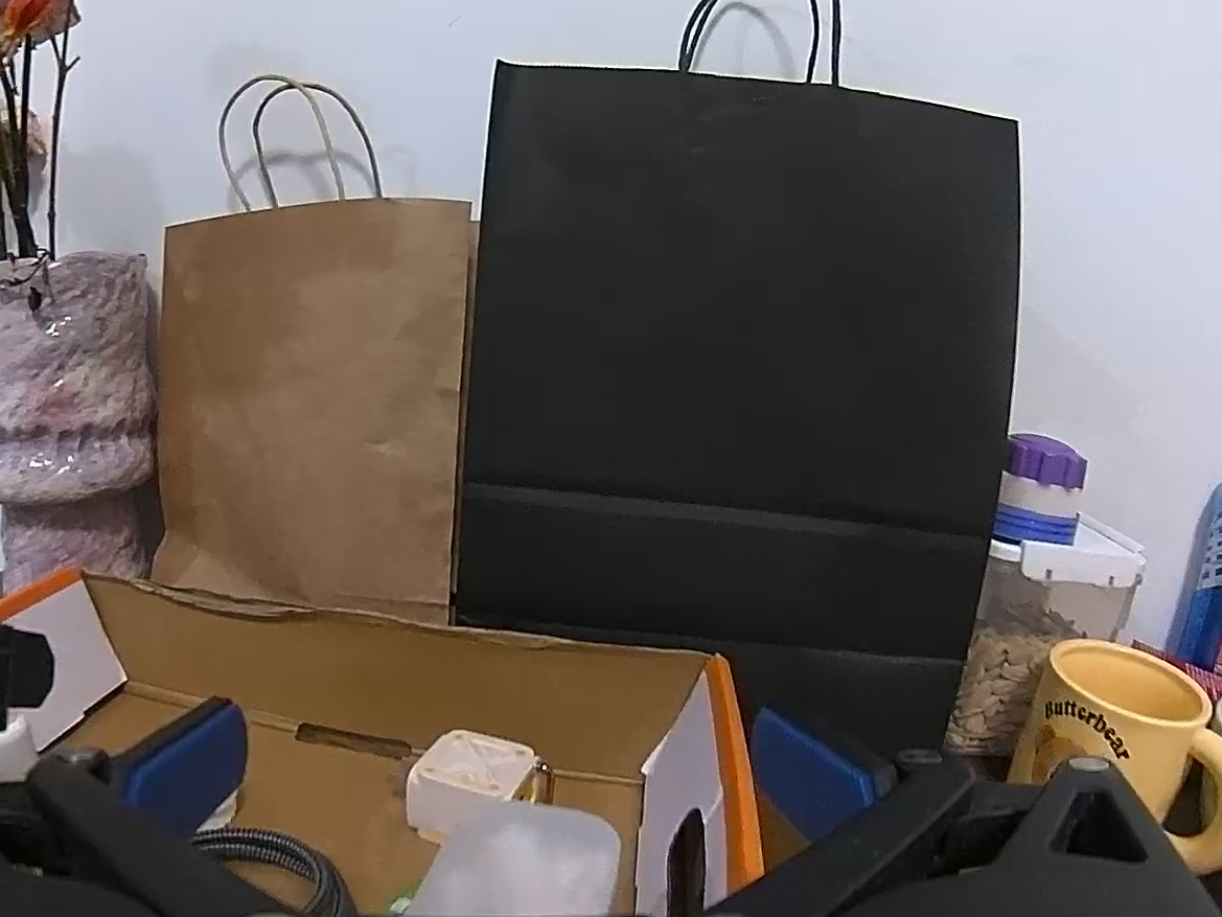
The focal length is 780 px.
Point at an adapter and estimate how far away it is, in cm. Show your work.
Pixel: (470, 778)
Opposite edges: (406, 808), (527, 746)
Apparent span = √((527 - 406)² + (808 - 746)²) = 136 px
Physical span ≈ 5.6 cm
Depth = focal length · physical span / apparent span = 780 · 5.6 / 136 = 32.1 cm
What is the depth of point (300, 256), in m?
0.41
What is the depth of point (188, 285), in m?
0.44
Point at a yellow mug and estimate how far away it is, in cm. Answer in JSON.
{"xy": [1124, 741], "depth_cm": 24.8}
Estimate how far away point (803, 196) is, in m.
0.30
